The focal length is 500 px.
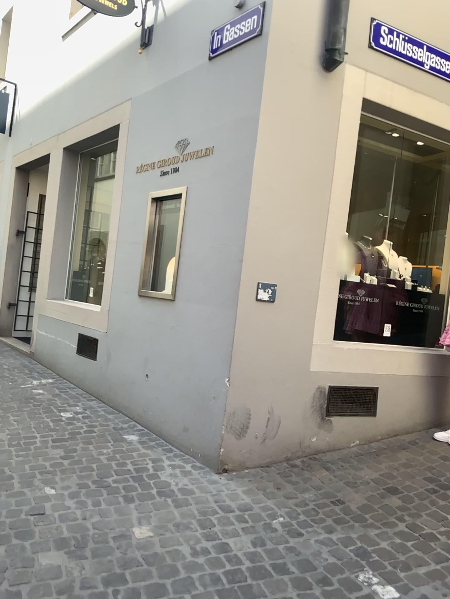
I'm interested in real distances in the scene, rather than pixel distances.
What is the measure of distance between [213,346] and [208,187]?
1.09 meters

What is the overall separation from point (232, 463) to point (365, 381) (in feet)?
3.88

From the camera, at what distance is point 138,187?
4242mm

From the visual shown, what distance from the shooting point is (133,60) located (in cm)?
459

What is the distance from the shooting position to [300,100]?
10.6ft

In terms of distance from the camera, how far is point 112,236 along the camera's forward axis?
4504 mm

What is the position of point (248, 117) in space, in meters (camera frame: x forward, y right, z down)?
(3.18, 0.14, -1.16)

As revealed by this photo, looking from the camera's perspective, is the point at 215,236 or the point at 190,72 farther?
the point at 190,72

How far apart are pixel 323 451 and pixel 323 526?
933mm

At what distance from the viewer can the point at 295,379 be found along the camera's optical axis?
131 inches

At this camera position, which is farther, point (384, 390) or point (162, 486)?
point (384, 390)

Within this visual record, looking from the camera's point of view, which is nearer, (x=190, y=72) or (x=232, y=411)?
(x=232, y=411)

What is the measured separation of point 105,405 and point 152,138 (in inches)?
90.2

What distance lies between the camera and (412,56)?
3637 millimetres

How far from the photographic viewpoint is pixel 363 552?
7.70 ft

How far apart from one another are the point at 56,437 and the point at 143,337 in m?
0.98

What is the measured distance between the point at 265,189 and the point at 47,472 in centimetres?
213

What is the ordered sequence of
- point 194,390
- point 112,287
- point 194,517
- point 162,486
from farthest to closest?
point 112,287 → point 194,390 → point 162,486 → point 194,517

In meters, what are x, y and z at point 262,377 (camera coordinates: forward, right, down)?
(3.21, 0.24, 0.51)

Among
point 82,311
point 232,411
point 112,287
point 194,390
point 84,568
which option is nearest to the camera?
point 84,568

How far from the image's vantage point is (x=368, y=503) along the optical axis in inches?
110

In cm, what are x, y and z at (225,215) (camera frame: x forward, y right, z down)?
(325, -1, -54)

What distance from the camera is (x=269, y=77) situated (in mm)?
3092
